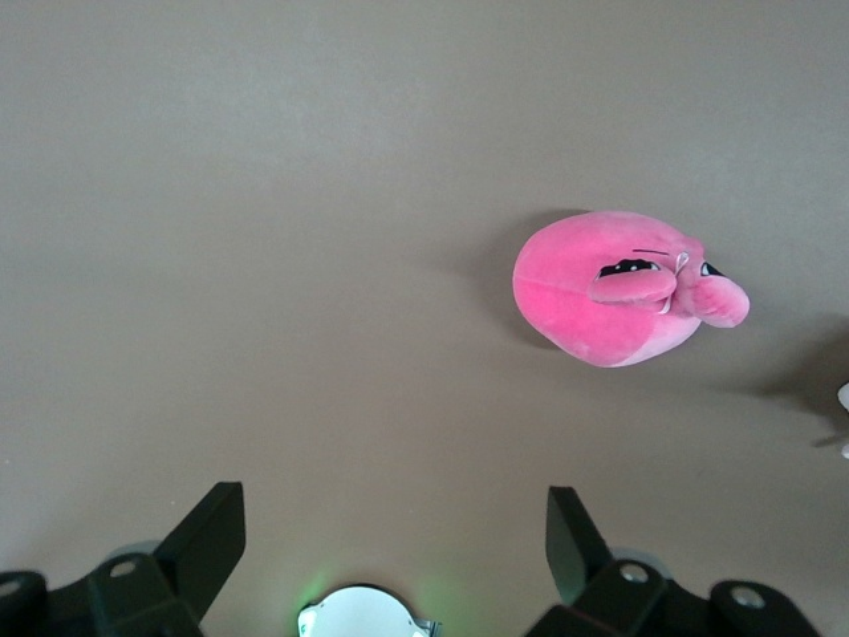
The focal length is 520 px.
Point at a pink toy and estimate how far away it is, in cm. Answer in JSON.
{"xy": [614, 285], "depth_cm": 39.6}
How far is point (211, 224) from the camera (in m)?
0.589
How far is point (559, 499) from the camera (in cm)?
14.0
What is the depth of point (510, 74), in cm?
52.2
